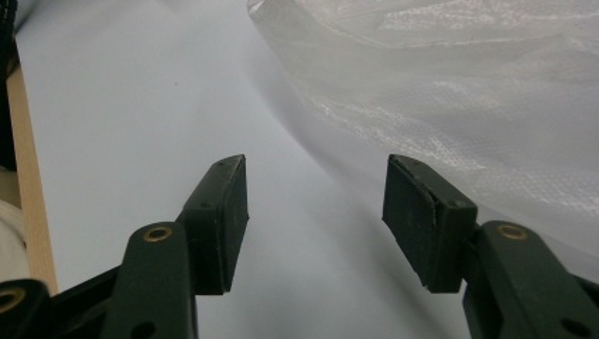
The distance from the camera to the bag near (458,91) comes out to 5.7 in.
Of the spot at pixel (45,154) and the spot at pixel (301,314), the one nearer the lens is the spot at pixel (301,314).
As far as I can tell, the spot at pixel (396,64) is 6.7 in from the camera.
